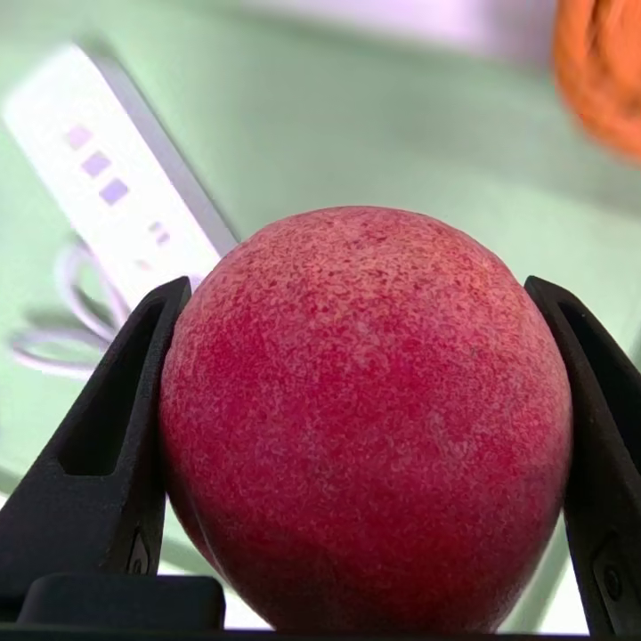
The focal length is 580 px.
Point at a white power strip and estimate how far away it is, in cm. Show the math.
Position in the image: (114, 172)
Opposite edges: (62, 209), (168, 140)
Size in pixels = √((168 − 62)² + (209 − 140)²) = 126 px
Actual size ≈ 5.6 cm
Depth = focal length × actual size / size in pixels = 580 × 5.6 / 126 = 25.8 cm
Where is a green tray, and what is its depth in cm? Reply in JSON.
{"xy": [320, 117], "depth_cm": 25.5}
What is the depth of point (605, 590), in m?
0.079
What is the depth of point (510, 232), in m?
0.245
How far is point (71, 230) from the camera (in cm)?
29.1
